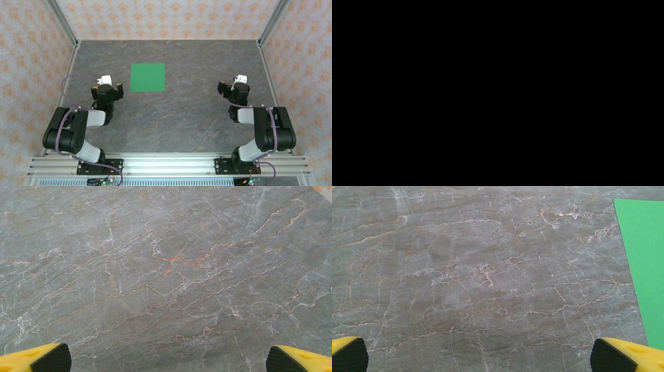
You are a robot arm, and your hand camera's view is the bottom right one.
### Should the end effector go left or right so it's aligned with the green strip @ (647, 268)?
Right, as far as I can tell.

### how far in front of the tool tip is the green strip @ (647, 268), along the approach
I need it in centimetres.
9.6 centimetres along the approach axis.

